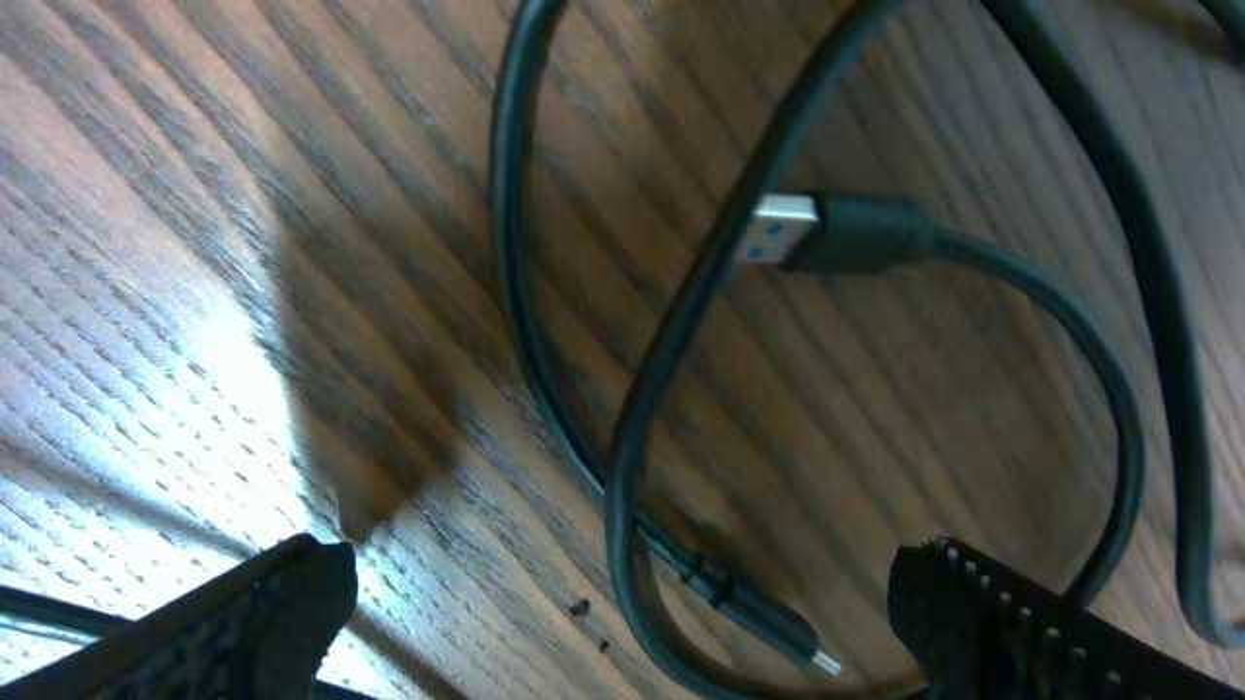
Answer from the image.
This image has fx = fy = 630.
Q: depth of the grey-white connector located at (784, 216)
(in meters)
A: 0.100 m
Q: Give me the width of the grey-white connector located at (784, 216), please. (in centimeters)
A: 1.0 cm
